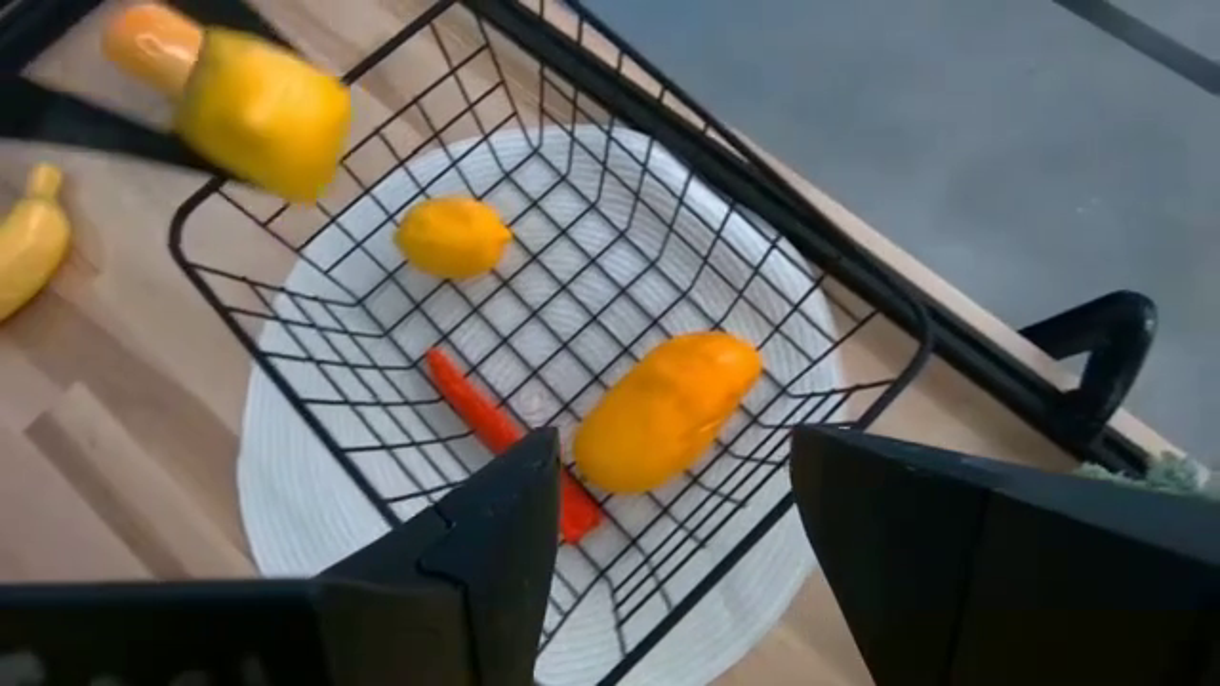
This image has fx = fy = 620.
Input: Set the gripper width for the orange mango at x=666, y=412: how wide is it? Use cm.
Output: Roughly 6.0 cm.
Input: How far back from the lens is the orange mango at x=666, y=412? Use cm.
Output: Roughly 32.2 cm.
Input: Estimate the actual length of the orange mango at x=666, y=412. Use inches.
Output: Roughly 4.5 in.
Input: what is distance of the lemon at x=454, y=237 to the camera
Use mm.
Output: Roughly 360 mm.
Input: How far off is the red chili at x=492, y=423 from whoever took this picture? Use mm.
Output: Roughly 359 mm.
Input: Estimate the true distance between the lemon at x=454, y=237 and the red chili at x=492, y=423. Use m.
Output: Roughly 0.111 m.
